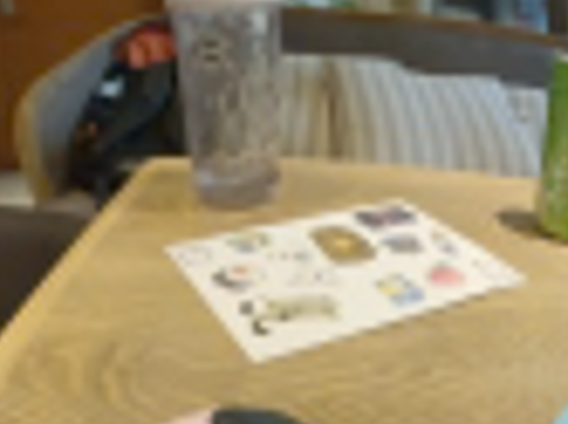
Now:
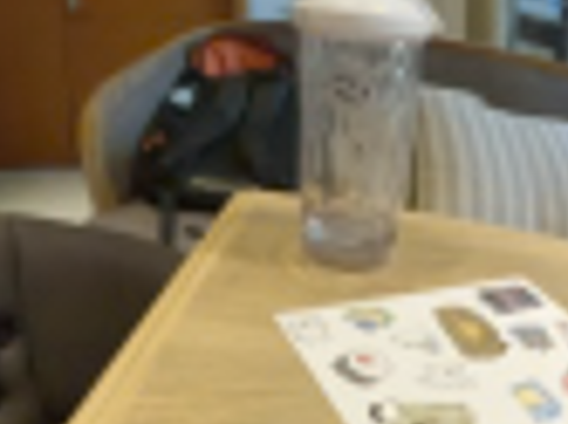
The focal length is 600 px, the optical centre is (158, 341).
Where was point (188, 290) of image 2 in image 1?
[94, 239]
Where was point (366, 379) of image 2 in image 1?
[240, 285]
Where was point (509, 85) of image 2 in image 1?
[424, 47]
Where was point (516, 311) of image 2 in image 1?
[390, 226]
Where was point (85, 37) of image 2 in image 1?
[21, 43]
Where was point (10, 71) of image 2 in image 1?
out of view
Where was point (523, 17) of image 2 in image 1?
out of view
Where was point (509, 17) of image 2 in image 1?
out of view
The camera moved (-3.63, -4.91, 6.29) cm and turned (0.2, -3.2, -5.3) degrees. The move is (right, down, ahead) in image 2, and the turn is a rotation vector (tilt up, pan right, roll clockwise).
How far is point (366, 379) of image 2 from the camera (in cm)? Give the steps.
Match in image 1: (240, 285)
Lens distortion: too large to triangulate
Depth by eye ≈ 31.5 cm
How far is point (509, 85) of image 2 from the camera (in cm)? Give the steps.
Match in image 1: (424, 47)
Lens distortion: too large to triangulate
Depth by eye ≈ 113.0 cm
